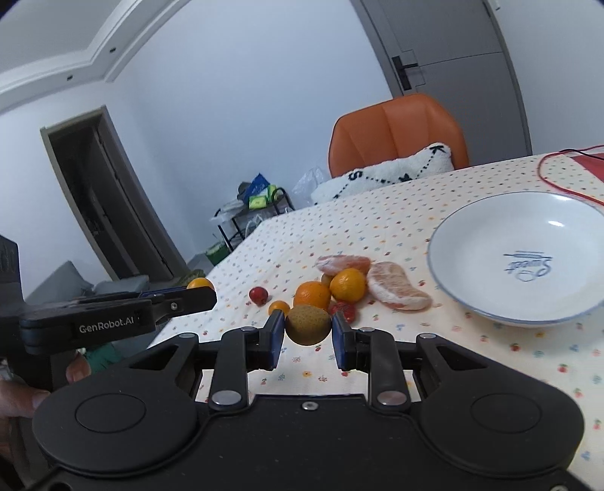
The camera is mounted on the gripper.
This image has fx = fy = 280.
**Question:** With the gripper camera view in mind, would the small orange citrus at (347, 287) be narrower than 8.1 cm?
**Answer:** yep

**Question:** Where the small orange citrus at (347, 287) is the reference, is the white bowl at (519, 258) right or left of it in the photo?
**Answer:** right

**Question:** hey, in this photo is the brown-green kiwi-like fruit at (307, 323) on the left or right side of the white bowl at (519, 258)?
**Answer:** left

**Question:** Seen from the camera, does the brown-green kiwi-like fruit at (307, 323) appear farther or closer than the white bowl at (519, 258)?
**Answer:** closer

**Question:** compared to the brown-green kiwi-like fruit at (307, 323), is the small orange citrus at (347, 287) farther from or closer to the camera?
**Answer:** farther

